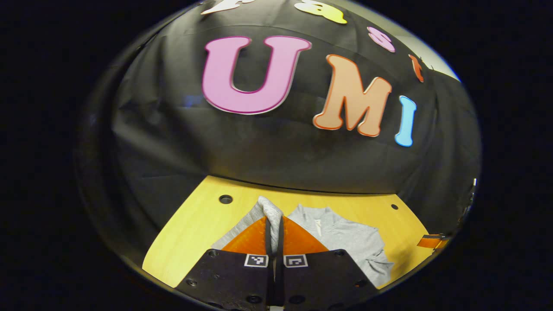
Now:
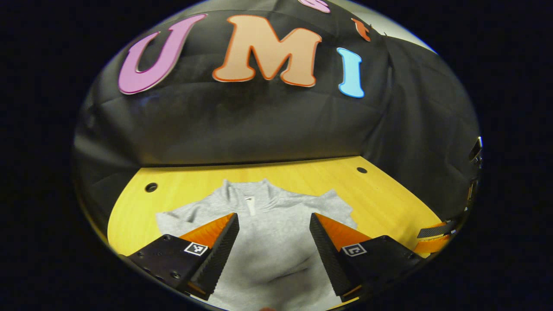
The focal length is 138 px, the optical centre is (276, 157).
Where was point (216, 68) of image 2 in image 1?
[316, 114]
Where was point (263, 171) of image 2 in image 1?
[325, 200]
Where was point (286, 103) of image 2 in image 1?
[357, 149]
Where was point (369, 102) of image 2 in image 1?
[414, 150]
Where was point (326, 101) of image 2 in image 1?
[383, 149]
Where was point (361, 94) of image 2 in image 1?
[410, 143]
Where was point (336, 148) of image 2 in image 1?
[379, 186]
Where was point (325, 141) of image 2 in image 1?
[373, 180]
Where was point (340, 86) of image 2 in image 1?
[396, 136]
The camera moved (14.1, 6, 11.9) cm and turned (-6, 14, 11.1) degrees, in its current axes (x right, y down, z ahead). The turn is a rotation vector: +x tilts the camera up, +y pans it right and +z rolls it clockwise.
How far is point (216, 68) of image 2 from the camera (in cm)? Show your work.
In image 1: (316, 114)
Lens distortion: too large to triangulate
Depth by eye ≈ 27.0 cm
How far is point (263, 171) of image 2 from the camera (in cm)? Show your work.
In image 1: (325, 200)
Lens distortion: too large to triangulate
Depth by eye ≈ 46.0 cm
